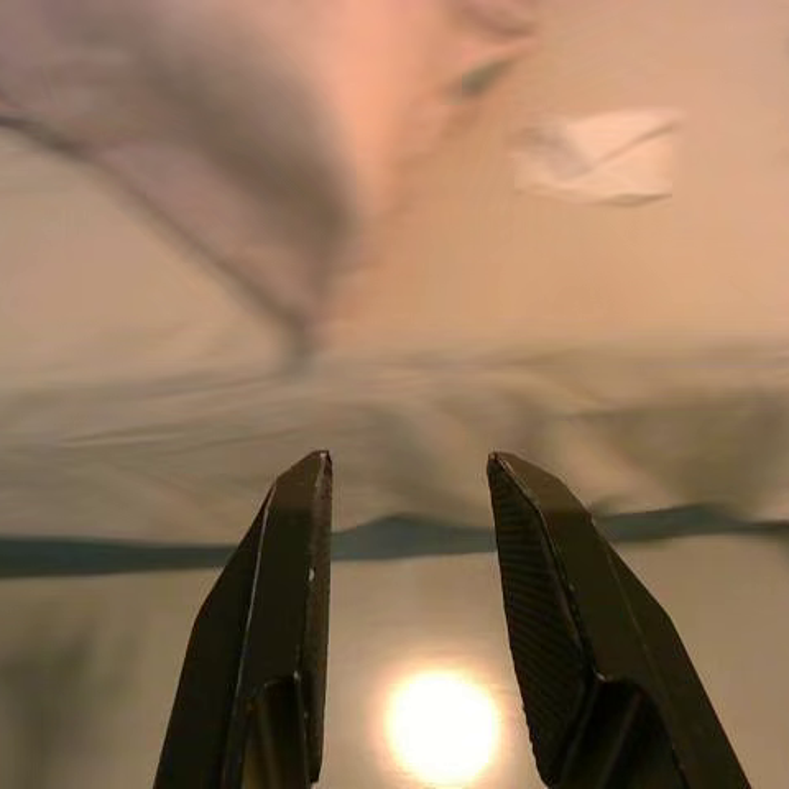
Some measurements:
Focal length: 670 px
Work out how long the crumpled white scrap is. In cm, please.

11

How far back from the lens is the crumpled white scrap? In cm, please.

44

